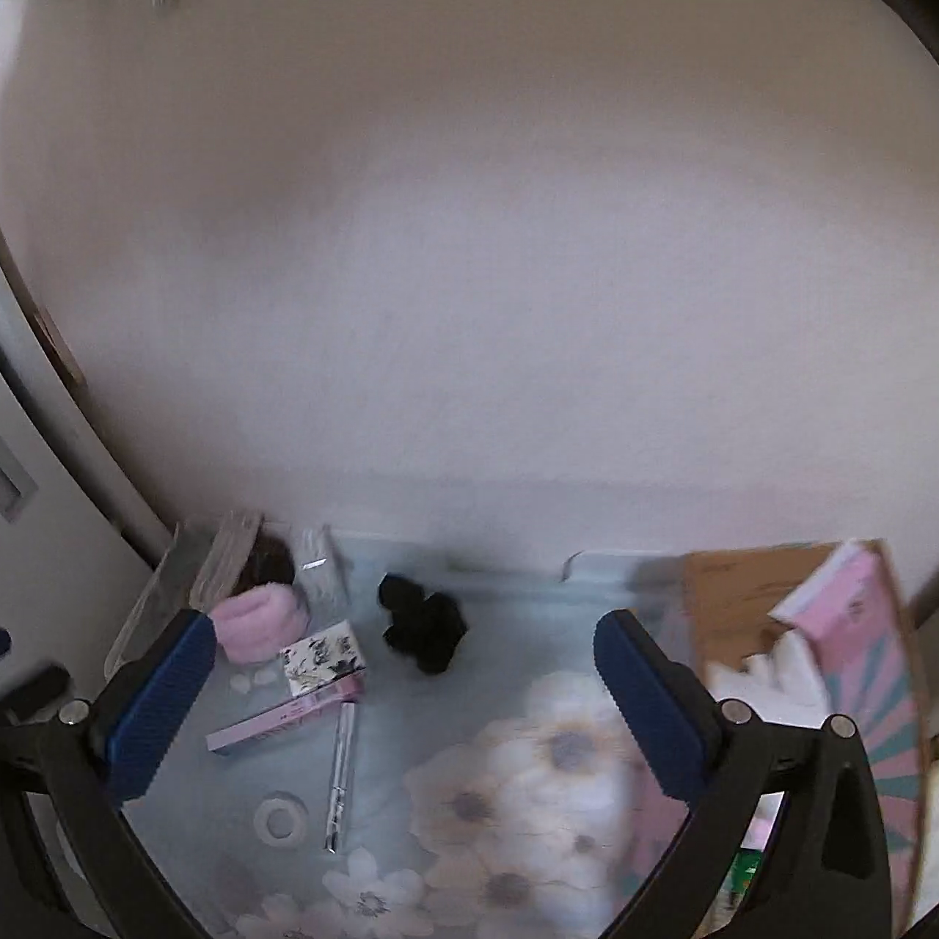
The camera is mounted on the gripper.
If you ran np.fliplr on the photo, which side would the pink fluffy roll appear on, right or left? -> right
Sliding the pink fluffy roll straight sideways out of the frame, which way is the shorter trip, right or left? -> left
